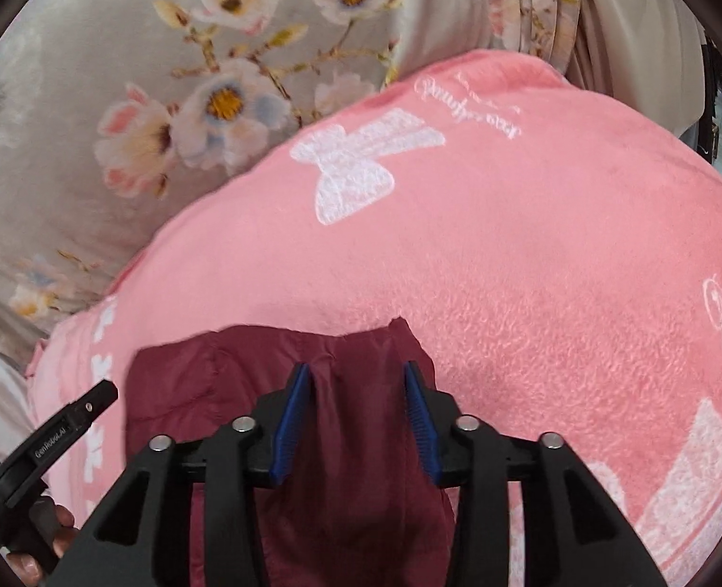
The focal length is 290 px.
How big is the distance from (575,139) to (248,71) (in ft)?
1.685

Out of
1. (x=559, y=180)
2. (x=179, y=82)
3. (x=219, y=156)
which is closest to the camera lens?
(x=559, y=180)

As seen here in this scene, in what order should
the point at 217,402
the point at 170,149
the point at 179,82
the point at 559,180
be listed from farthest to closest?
the point at 170,149
the point at 179,82
the point at 559,180
the point at 217,402

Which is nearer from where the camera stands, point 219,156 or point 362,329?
point 362,329

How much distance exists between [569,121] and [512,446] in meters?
0.467

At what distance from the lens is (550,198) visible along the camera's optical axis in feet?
0.796

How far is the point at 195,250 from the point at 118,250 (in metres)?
0.267

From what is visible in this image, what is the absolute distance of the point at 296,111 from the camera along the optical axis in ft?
1.540

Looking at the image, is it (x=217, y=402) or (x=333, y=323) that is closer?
(x=217, y=402)

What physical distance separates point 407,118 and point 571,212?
1.088ft

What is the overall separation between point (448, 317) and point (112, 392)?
0.265 meters

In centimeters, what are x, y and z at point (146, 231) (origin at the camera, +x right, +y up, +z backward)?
(-45.0, 13.0, -48.4)

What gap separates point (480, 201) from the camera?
0.273 metres

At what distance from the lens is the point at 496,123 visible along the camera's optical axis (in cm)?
34.3

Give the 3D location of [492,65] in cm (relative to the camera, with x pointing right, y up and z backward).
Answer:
(26.8, 45.7, -41.1)

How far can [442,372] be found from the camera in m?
0.196

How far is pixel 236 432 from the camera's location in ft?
0.233

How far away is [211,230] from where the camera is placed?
420 millimetres

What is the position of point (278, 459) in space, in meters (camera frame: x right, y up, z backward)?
(-0.022, -0.044, -0.067)

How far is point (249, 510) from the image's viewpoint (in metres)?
0.048

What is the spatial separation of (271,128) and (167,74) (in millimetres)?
236

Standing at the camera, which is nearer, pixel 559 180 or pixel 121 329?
pixel 559 180

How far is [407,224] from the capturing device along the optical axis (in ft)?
0.952
